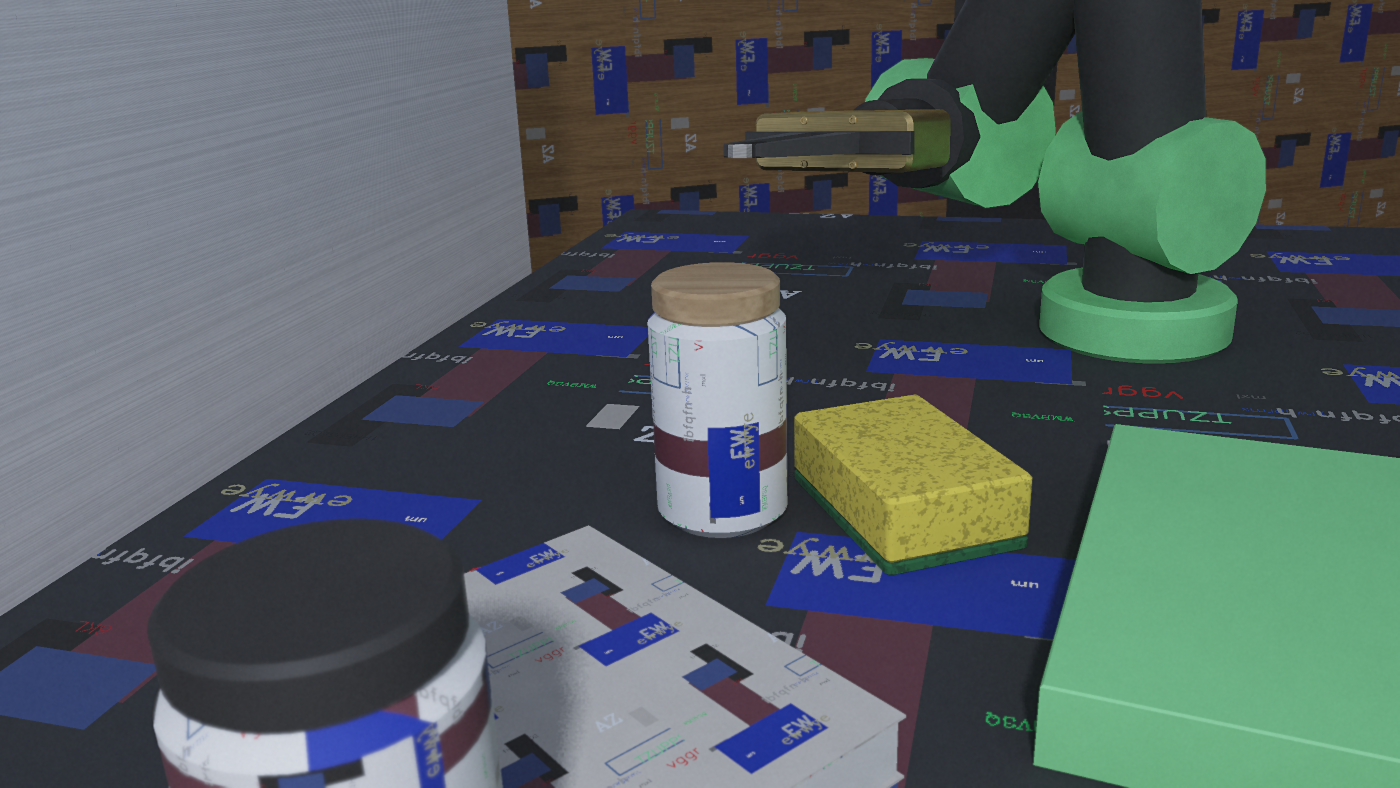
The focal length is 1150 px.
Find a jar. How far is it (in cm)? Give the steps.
Location: (719, 398)
Endpoints: (715, 263), (720, 537)
Span in the image = sqrt((720 - 715)**2 + (537 - 263)**2) = 274 px
Actual span ~ 12.9 cm
Depth = focal length * actual span / span in the image = 1150 * 12.9 / 274 = 54.1 cm
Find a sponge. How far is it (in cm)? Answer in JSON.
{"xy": [911, 483], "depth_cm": 51.6}
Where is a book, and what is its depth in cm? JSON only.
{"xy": [658, 683], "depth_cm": 40.2}
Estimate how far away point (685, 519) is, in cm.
55.0
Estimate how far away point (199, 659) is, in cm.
20.5
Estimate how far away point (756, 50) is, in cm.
284.9
